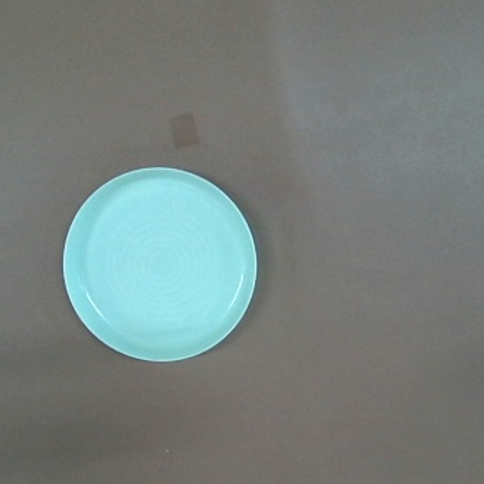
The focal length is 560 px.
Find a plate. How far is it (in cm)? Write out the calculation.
Pixel: (160, 262)
Endpoints: (159, 167), (159, 360)
Span in pixels = 360 − 167 = 193 px
True span ≈ 18.8 cm
Depth = focal length × true span / span in pixels = 560 × 18.8 / 193 = 54.5 cm
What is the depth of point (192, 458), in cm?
57.4
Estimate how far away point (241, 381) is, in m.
0.562
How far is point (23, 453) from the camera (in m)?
0.579
